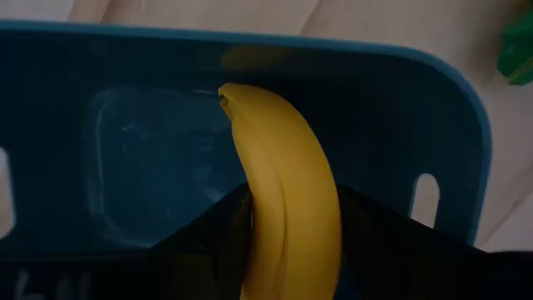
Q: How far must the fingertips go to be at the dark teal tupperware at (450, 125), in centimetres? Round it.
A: 6 cm
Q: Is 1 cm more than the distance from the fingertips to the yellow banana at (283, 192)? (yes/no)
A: No
